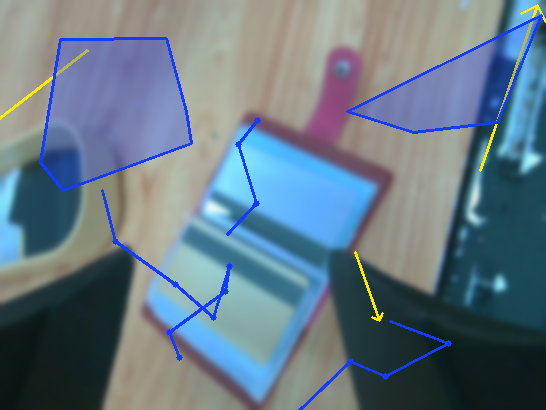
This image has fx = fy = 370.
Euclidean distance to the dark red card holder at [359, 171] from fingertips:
4.0 inches
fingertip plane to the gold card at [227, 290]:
0.8 inches
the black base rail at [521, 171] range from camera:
7.1 inches
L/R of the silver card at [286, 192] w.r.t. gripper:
Right
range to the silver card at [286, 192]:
8.7 inches
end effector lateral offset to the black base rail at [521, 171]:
5.7 inches right
